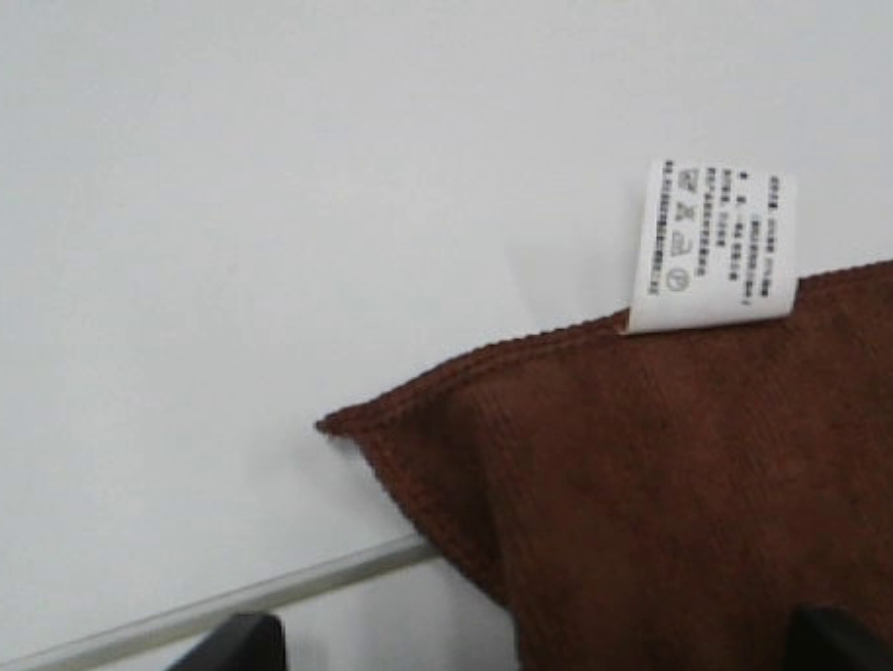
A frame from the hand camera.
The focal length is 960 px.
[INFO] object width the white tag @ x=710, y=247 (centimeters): 2.6
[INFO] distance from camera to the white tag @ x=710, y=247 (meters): 0.162
